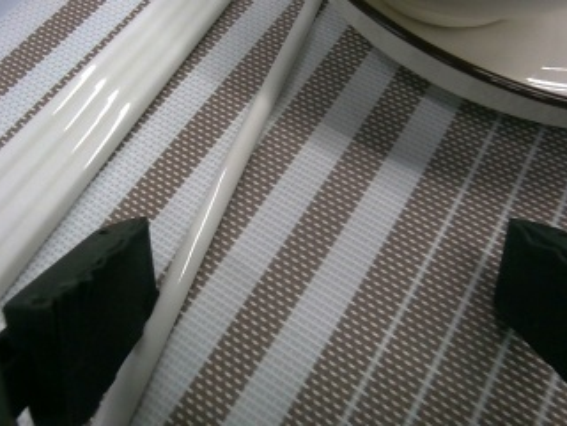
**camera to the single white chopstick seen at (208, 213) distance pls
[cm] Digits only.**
10.6

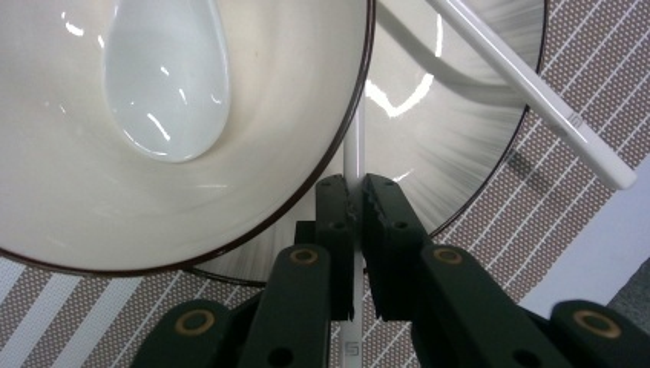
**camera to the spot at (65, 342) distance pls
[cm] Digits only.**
15.6

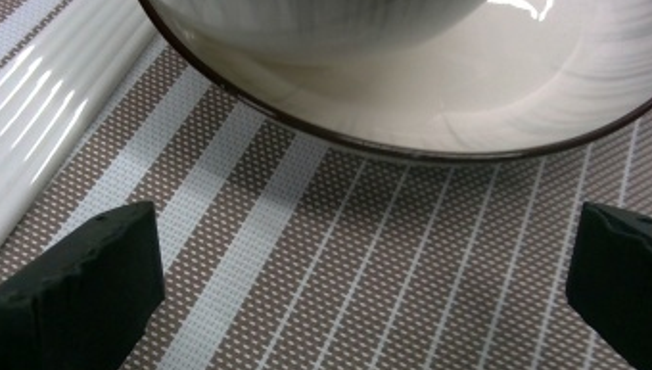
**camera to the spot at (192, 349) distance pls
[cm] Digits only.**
10.5

